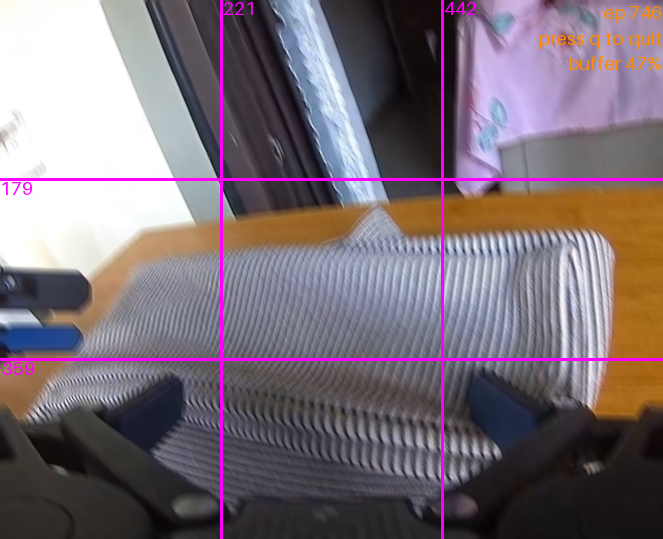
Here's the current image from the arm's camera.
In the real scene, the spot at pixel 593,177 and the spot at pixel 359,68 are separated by 1682 mm, point to point.
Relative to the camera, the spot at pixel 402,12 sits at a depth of 2630 mm.
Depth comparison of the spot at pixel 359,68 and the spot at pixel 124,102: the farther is the spot at pixel 359,68.
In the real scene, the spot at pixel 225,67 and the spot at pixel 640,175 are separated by 1062 mm, point to point.
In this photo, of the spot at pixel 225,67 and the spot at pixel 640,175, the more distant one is the spot at pixel 640,175.
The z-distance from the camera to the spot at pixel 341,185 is 855 mm.
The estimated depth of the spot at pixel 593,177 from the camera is 1012 mm.
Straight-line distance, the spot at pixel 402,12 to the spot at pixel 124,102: 2755 mm.
